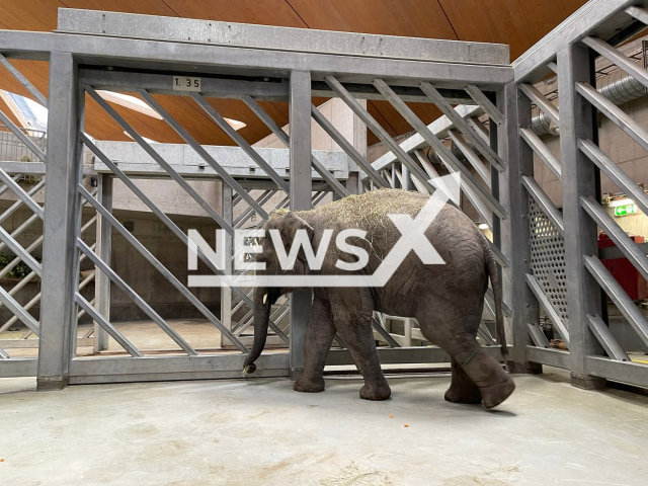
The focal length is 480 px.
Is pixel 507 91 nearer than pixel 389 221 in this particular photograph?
No

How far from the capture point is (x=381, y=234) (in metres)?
4.15

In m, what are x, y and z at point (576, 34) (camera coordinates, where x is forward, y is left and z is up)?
(4.68, -2.45, 2.02)

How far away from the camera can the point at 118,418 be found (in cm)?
350

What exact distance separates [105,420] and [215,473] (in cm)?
142

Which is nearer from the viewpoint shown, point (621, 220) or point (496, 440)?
point (496, 440)

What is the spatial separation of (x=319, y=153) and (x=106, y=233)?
4131 mm

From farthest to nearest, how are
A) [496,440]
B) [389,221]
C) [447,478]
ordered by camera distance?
[389,221]
[496,440]
[447,478]

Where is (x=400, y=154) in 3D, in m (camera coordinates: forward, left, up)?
(5.47, -0.86, 1.00)

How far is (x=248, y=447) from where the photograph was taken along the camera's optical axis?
287cm

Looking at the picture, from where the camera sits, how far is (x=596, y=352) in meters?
4.54

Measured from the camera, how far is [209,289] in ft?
67.7

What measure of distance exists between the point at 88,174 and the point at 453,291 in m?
7.55

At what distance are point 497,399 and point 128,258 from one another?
56.3 ft

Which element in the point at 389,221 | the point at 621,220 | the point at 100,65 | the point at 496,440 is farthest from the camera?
the point at 621,220

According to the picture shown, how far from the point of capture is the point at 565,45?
484 centimetres

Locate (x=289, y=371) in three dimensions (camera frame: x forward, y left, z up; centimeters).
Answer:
(511, 37, -135)

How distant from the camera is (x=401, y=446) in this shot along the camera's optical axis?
2.86 m

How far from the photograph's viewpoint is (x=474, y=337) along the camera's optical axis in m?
3.75

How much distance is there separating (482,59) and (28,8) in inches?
422

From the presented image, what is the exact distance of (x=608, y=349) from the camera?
435 centimetres

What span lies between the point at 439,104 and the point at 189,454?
14.8 ft

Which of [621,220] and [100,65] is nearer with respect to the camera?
[100,65]
